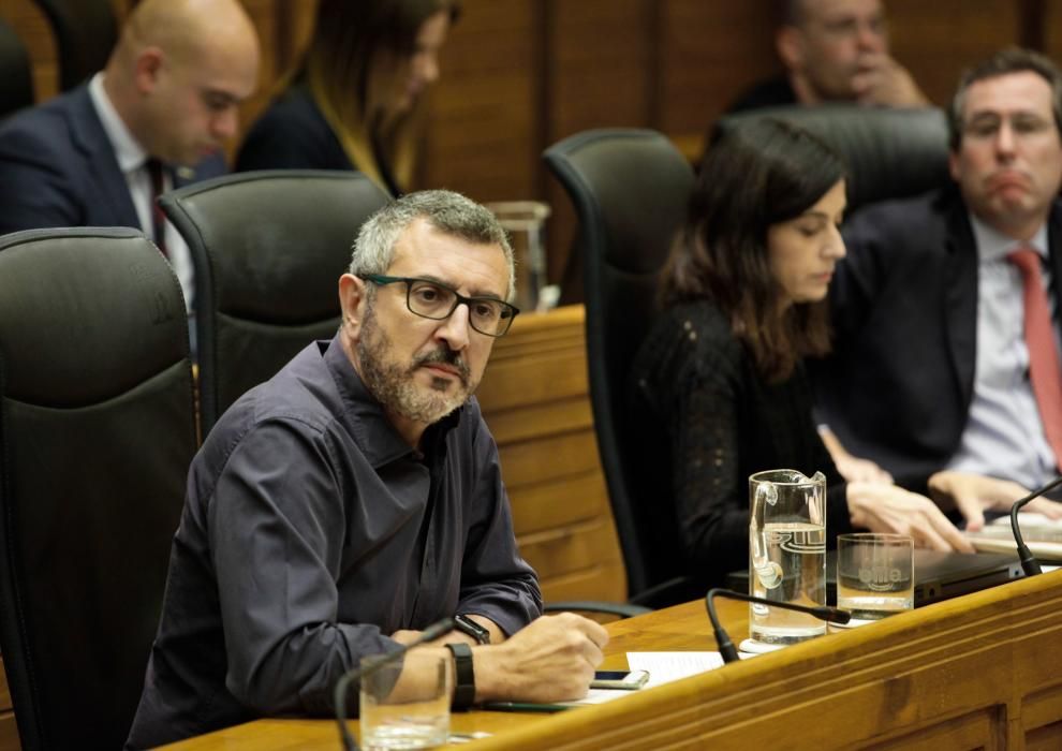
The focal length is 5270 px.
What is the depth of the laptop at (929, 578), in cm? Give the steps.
Opposite edges: (727, 576), (1023, 576)
Real span across the view ≈ 33.0 cm
Apparent span = 1023 - 727 = 296 px
Distance from the camera = focal length * real span / apparent span = 5270 * 33.0 / 296 = 587.5 cm
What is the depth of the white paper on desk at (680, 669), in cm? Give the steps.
Opposite edges: (627, 665), (723, 665)
Real span across the view ≈ 10.1 cm
Apparent span = 723 - 627 = 96 px
Distance from the camera = focal length * real span / apparent span = 5270 * 10.1 / 96 = 554.4 cm
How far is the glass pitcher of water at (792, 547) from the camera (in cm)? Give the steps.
Opposite edges: (787, 469), (787, 644)
Real span across the view ≈ 18.8 cm
Apparent span = 644 - 469 = 175 px
Distance from the camera = focal length * real span / apparent span = 5270 * 18.8 / 175 = 566.1 cm
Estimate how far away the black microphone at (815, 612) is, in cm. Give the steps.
Opposite edges: (721, 658), (850, 613)
Real span across the view ≈ 14.1 cm
Apparent span = sqrt((850 - 721)^2 + (658 - 613)^2) = 137 px
Distance from the camera = focal length * real span / apparent span = 5270 * 14.1 / 137 = 542.4 cm
